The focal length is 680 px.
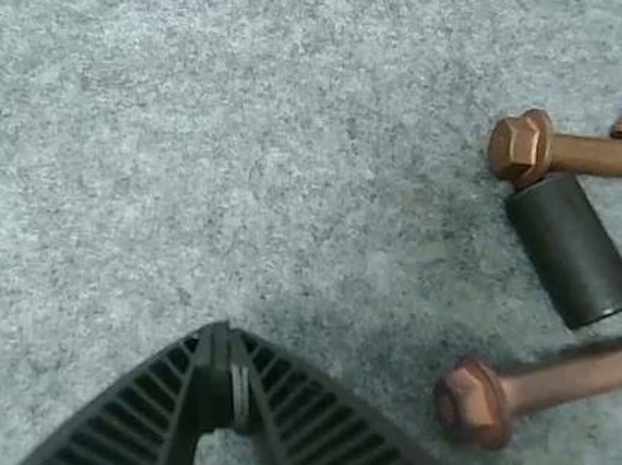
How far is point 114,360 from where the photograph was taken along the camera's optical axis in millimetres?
157

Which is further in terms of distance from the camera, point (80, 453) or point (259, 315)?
point (259, 315)

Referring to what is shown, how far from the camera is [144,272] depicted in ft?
0.543

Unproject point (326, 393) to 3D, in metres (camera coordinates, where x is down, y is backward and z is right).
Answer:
(0.026, -0.110, 0.003)

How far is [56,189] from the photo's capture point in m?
0.172

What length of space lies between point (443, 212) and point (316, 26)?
0.067m

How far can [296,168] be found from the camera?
0.179m

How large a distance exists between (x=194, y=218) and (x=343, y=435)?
8.5 centimetres

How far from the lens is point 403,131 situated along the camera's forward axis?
186 millimetres

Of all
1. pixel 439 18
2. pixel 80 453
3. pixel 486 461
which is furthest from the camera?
pixel 439 18

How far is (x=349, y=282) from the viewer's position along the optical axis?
0.169 meters

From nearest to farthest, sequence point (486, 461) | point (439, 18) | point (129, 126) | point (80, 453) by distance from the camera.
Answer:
1. point (80, 453)
2. point (486, 461)
3. point (129, 126)
4. point (439, 18)

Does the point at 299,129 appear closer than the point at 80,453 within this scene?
No

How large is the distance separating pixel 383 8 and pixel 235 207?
0.256 feet

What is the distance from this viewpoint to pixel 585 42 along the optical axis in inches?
7.96

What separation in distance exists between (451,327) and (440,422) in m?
0.023

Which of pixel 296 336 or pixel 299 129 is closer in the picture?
pixel 296 336

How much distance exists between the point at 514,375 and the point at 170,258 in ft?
0.278

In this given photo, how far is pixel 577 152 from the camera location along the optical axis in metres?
0.175

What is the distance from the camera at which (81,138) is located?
17.8cm

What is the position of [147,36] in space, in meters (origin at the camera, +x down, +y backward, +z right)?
(-0.056, -0.192, -0.047)

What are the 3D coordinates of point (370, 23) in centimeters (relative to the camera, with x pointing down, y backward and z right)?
(-6.1, -20.0, 1.7)
